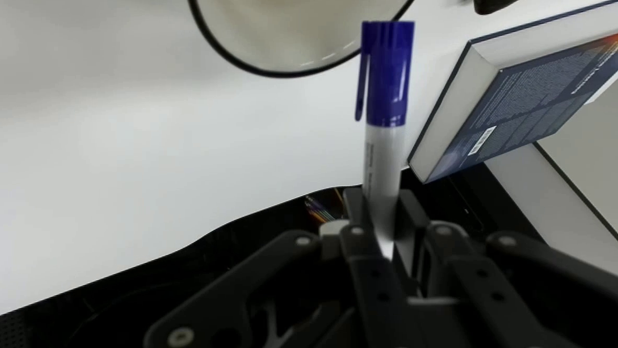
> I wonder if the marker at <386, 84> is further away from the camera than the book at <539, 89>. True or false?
false
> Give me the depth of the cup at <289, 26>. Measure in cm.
approx. 17.2 cm
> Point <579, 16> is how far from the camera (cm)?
approx. 39.4 cm
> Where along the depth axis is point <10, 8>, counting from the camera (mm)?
approx. 177 mm
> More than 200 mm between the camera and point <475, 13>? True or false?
true
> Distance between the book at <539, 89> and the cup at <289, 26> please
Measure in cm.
approx. 35.1 cm
